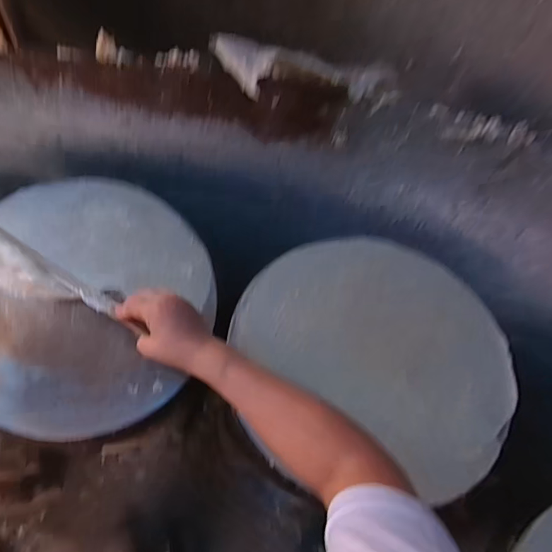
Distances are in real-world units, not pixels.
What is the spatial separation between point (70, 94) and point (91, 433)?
0.478 meters

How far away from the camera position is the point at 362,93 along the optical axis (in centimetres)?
61.3

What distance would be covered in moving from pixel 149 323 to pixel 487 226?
561 millimetres

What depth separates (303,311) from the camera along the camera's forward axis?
0.597m

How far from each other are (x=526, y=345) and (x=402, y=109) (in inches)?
21.75

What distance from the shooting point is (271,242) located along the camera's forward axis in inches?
33.93

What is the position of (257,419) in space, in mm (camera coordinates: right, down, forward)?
(-19, 144, 396)

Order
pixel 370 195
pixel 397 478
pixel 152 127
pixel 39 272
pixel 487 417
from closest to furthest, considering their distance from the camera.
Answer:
1. pixel 397 478
2. pixel 39 272
3. pixel 487 417
4. pixel 152 127
5. pixel 370 195

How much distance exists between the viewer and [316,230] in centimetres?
82.5

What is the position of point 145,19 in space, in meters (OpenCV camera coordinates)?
(-0.303, -0.555, 0.997)

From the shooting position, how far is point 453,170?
2.250ft

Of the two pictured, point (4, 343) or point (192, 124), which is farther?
point (192, 124)

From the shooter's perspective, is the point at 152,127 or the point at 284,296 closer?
the point at 284,296

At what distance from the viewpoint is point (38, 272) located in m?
0.495

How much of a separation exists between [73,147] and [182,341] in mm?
446

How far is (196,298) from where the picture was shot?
0.559 metres

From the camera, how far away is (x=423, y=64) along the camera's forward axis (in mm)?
829

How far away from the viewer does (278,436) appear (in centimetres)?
38.4

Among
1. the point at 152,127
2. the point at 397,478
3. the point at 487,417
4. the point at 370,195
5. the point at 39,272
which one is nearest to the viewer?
the point at 397,478

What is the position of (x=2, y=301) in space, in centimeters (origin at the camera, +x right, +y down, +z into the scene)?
(-36.2, 3.3, 49.5)

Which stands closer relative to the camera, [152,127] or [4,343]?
[4,343]

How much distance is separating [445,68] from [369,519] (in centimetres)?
75.7

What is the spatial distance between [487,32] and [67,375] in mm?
771
